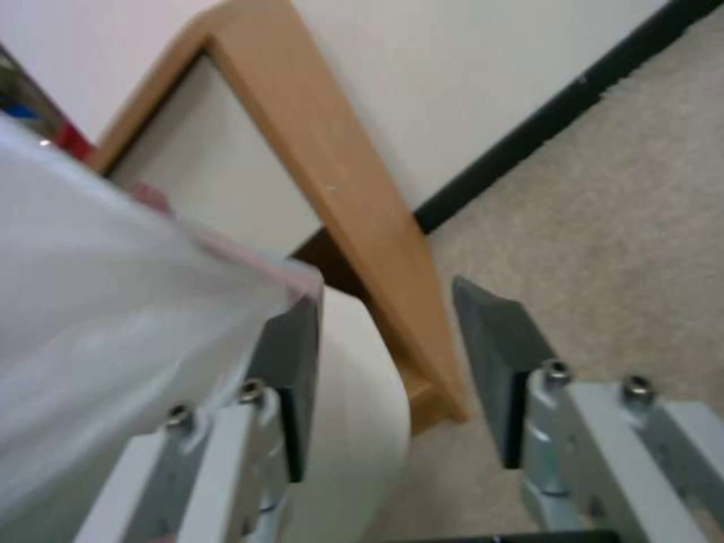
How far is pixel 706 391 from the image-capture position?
1.115 feet

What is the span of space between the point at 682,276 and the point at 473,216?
35.7 centimetres

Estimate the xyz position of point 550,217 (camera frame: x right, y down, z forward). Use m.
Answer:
(0.303, -0.066, 0.589)

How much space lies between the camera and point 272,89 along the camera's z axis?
14.43 inches

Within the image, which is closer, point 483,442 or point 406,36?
point 483,442

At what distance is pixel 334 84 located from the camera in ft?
2.03

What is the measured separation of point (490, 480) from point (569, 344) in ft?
0.53

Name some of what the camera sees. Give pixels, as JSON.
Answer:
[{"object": "cream trash can", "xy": [355, 392]}]

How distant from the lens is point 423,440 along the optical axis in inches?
20.37

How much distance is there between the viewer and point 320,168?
39.4cm

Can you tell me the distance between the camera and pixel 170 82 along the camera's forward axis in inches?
11.72

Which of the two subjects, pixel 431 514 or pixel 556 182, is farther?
pixel 556 182

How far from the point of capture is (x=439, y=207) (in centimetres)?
77.5

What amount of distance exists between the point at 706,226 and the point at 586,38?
355mm

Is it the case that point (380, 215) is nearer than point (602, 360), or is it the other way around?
point (602, 360)

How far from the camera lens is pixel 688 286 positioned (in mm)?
396

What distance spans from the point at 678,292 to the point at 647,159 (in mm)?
194

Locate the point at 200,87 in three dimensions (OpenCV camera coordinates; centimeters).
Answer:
(-13.9, -12.0, 31.5)
